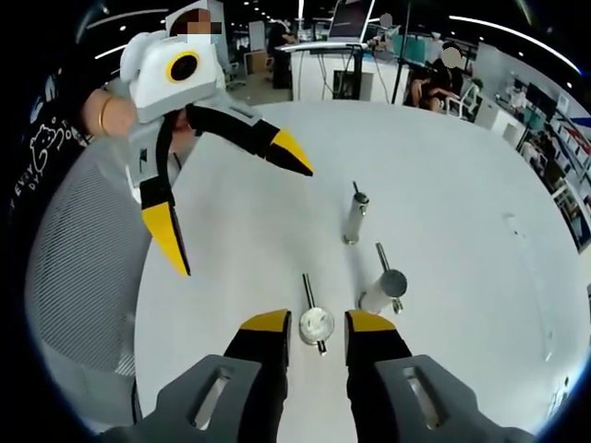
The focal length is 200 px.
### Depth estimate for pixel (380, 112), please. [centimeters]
The camera is 42.3 cm from pixel (380, 112).

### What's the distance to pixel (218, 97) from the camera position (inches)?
That's 5.5 in.

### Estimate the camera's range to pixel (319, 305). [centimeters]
It's roughly 16.6 cm from the lens.

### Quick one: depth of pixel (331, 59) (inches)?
Pixel (331, 59) sits about 51.4 in away.

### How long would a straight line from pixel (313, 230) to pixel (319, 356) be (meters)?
Roughly 0.130 m in a straight line.

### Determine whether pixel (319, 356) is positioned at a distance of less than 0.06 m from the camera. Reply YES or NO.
NO

